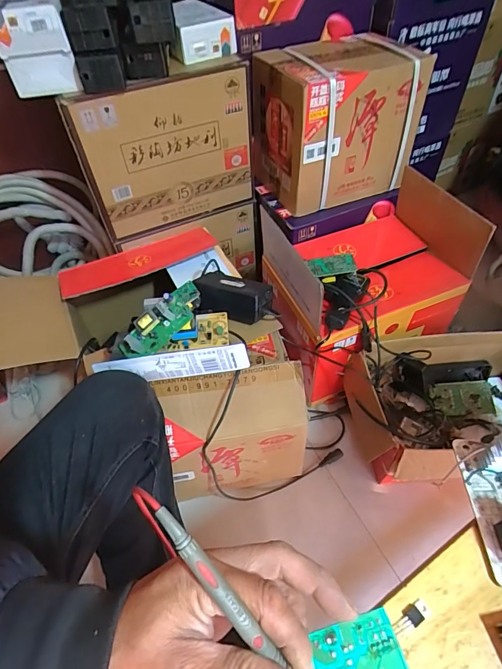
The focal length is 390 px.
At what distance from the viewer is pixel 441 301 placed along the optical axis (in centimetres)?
85.4

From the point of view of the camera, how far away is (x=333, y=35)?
898mm

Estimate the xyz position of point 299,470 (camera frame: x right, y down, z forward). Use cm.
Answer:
(10.6, 29.8, 85.2)

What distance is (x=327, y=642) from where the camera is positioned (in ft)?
0.759

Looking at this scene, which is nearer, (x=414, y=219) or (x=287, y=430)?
(x=287, y=430)

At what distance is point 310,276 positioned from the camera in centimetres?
74.2

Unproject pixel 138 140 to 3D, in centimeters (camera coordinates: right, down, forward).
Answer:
(-23.2, -40.1, 80.4)

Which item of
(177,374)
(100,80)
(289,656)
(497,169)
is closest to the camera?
(289,656)

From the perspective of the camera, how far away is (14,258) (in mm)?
1175

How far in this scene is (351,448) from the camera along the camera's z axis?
2.928 ft

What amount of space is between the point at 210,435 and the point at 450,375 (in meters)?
0.631

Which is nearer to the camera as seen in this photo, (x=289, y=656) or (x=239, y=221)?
(x=289, y=656)

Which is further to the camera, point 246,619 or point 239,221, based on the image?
point 239,221

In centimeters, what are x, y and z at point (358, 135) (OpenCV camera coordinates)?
(23.5, -43.5, 85.1)

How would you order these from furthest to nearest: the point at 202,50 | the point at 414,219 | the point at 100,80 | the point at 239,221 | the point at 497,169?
1. the point at 497,169
2. the point at 239,221
3. the point at 414,219
4. the point at 202,50
5. the point at 100,80

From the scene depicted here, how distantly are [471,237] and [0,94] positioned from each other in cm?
115.7

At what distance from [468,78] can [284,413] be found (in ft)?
3.719

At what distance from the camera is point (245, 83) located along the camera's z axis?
829 mm

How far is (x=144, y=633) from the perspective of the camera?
204mm

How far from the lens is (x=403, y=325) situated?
2.862 ft

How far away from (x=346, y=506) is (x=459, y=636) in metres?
0.617

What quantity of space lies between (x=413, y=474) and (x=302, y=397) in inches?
12.94

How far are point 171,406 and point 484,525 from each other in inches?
18.01
